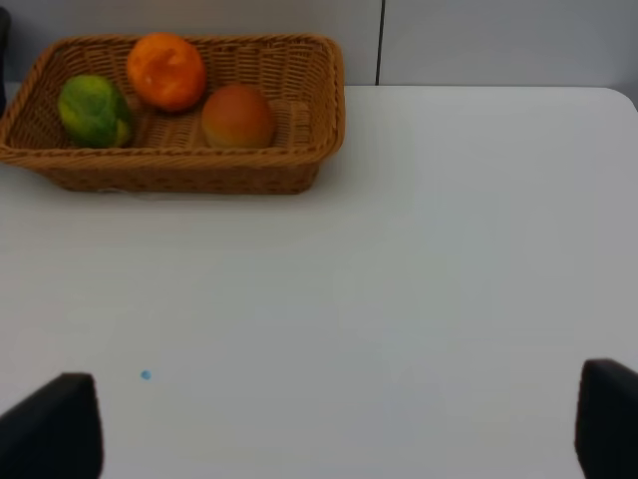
Taking depth into account, the point at (243, 105) and the point at (616, 350) are 36.6 centimeters apart.
In this image, the depth of the point at (456, 324) is roughly 45.4 centimeters.
The camera sees the point at (243, 105) at a depth of 55.0 centimeters.
The estimated depth of the point at (257, 108) from the camera is 55.7 centimeters.
distance from the point at (257, 108) to the point at (357, 293) is roughly 20.3 centimeters
The point at (453, 353) lies at roughly 43.7 centimeters from the camera.
Measured from the camera, the point at (616, 350) is 43.7 centimeters away.
In this image, the depth of the point at (499, 389) is roughly 41.7 centimeters.
